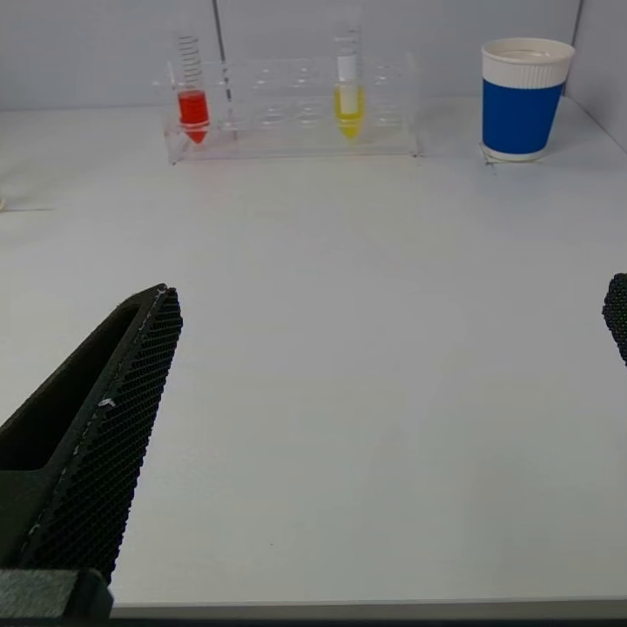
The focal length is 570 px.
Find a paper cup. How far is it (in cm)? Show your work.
Position in the image: (516, 84)
Endpoints: (528, 37), (528, 159)
Size in the image = 159 - 37 = 122 px
Real size ≈ 10.9 cm
Depth = focal length * real size / size in the image = 570 * 10.9 / 122 = 50.9 cm
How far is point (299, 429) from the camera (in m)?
0.281
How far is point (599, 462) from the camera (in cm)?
26.0
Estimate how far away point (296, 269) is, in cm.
39.2
